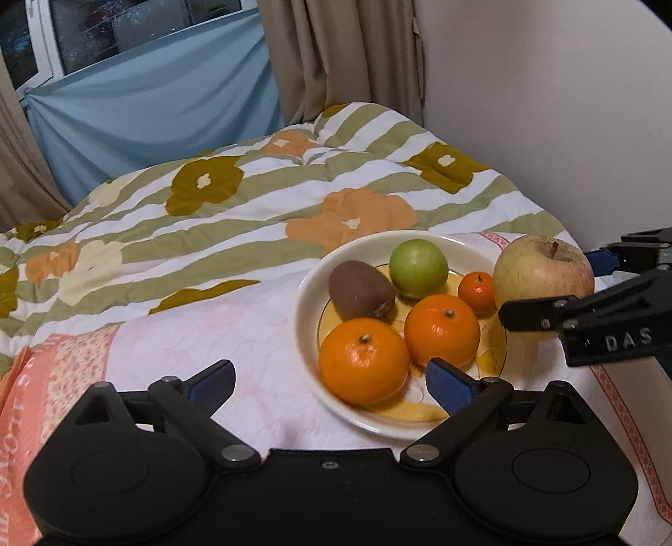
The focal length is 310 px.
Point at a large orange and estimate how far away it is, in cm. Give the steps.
Location: (365, 360)
Edges: (323, 381), (403, 341)
Span in pixels = sqrt((403 - 323)^2 + (381 - 341)^2) = 89 px
True span: about 5.8 cm
Depth = focal length * true span / span in pixels = 310 * 5.8 / 89 = 20.2 cm
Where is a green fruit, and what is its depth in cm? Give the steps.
Location: (418, 268)
Edges: (390, 279), (445, 257)
Span in pixels = sqrt((445 - 390)^2 + (279 - 257)^2) = 59 px
True span: about 5.0 cm
Depth = focal length * true span / span in pixels = 310 * 5.0 / 59 = 26.3 cm
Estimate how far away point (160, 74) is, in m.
0.93
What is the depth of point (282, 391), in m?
0.23
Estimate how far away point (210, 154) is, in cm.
103.2
